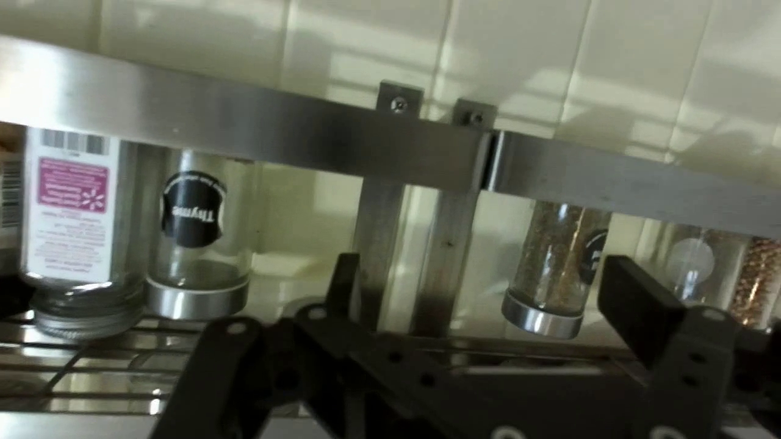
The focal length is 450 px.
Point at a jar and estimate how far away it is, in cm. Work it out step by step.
Pixel: (555, 261)
Opposite edges: (520, 258), (592, 279)
Span in pixels = √((592 − 520)² + (279 − 258)²) = 75 px
Actual span ≈ 3.9 cm
Depth = focal length × actual span ÷ span in pixels = 450 × 3.9 ÷ 75 = 23.4 cm
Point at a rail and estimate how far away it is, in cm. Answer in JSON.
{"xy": [647, 185], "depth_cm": 19.4}
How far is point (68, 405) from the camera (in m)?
0.163
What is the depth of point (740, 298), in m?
0.277
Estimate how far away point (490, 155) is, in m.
0.178
